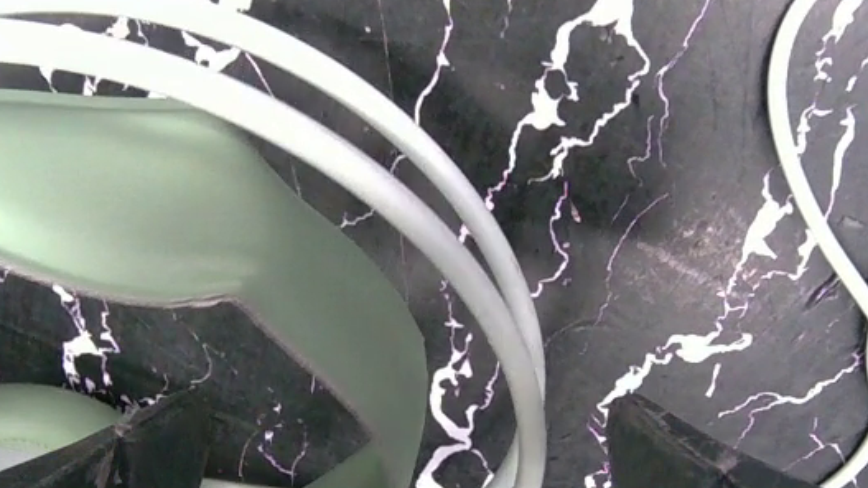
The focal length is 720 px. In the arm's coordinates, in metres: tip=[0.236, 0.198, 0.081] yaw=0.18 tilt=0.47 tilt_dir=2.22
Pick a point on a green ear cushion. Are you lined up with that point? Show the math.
Green ear cushion: pixel (15, 414)
Where the gripper would land: (405, 402)
Gap right in the picture ≈ -0.143 m
Gap up in the picture ≈ -0.047 m
Picture right, in the arm's axes = (cos(yaw), sin(yaw)) = (cos(0.18), sin(0.18)) = (0.984, 0.179)
Picture up, in the arm's axes = (-sin(yaw), cos(yaw)) = (-0.179, 0.984)
Move = gap right · picture right + gap up · picture up = -0.143 · (0.984, 0.179) + (-0.047) · (-0.179, 0.984) = (-0.132, -0.072) m
New position = tip + move = (0.236, 0.198) + (-0.132, -0.072) = (0.104, 0.126) m
Distance to move = √((-0.132)² + (-0.072)²) = 0.150 m
Lined up (within 0.02 m)? 0.150 ≥ 0.02, so no
